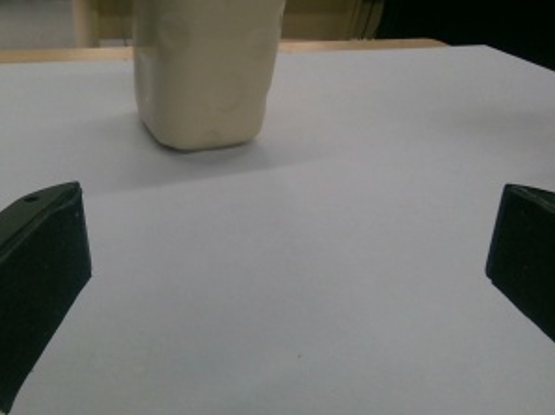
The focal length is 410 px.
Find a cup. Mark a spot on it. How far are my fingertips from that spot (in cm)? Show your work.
Where the fingertips would meet: pixel (281, 198), depth ≈ 11.2 cm
Cup: pixel (209, 10), depth ≈ 22.1 cm
Ahead = object depth - fingertip depth = 22.1 - 11.2 = 10.9 cm
Right of the fingertips ≈ -3.0 cm
Down from the fingertips ≈ -10.2 cm
Straight-line distance = sqrt(ahead^2 + right^2 + down^2) = sqrt(10.9^2 + (-3.0)^2 + (-10.2)^2) = 15.2 cm
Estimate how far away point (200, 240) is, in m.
0.216
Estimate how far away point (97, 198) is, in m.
0.233
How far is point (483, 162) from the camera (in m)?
0.332
